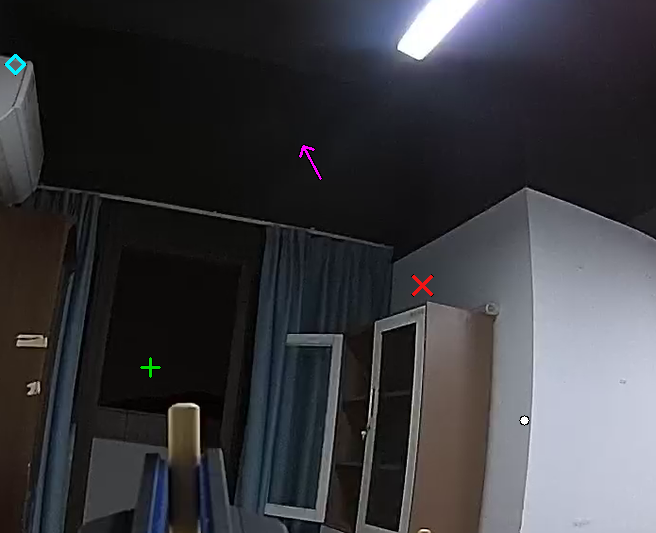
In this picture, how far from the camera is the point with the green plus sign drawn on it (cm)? 319
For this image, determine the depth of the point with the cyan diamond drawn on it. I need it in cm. 186
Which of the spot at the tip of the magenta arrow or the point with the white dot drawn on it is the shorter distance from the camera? point with the white dot drawn on it
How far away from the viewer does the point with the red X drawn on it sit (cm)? 326
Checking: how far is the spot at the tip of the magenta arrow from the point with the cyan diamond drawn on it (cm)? 139
